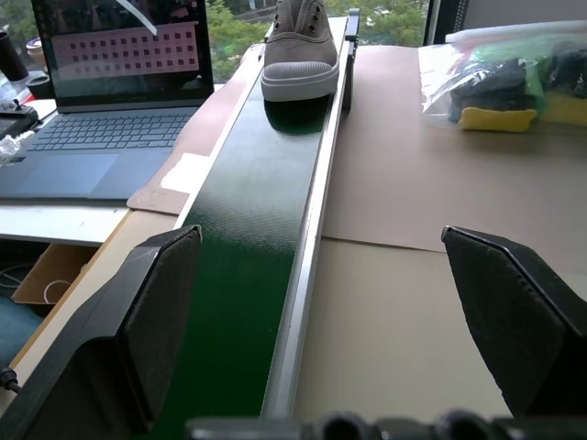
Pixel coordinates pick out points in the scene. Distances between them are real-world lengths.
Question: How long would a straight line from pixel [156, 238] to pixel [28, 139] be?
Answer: 65.8cm

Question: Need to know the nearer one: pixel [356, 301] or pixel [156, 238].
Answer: Pixel [156, 238]

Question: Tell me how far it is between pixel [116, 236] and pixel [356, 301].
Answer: 20.7cm

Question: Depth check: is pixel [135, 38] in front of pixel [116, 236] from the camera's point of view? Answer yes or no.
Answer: No

